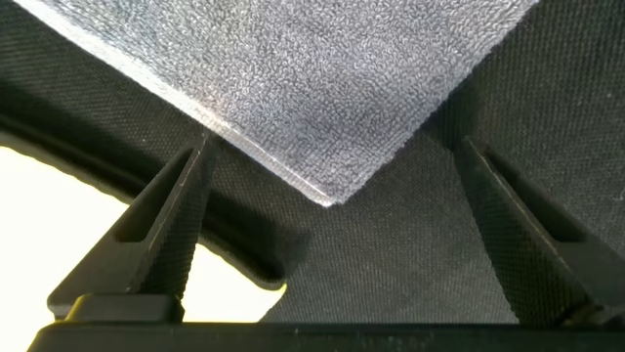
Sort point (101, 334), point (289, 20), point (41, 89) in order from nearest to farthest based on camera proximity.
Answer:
point (101, 334), point (289, 20), point (41, 89)

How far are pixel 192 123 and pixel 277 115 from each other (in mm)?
36

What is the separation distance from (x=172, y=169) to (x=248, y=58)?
0.045m

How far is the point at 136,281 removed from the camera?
67 mm

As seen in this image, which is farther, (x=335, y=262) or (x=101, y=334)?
(x=335, y=262)

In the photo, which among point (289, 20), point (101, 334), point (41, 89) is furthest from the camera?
point (41, 89)

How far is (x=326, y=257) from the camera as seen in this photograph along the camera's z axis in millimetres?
151

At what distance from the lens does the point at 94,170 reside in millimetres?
124

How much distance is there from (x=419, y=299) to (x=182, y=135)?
136mm

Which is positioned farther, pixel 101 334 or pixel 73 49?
pixel 73 49

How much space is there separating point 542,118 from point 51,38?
7.20 inches

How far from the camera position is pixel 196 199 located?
0.339ft

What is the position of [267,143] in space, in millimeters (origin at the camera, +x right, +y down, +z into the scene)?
(-15, -12, 121)

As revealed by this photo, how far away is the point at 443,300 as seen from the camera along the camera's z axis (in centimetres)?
15.6

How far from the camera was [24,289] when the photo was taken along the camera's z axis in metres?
0.169

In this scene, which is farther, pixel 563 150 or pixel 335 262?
pixel 335 262

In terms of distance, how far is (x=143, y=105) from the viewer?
123 mm

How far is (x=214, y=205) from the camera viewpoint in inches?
5.58

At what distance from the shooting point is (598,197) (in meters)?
0.128

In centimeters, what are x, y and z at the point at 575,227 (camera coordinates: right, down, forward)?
(6.9, 1.3, 7.9)

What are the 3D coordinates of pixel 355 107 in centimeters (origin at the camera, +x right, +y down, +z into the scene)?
(1.8, -2.4, 11.4)

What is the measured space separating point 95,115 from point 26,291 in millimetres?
117
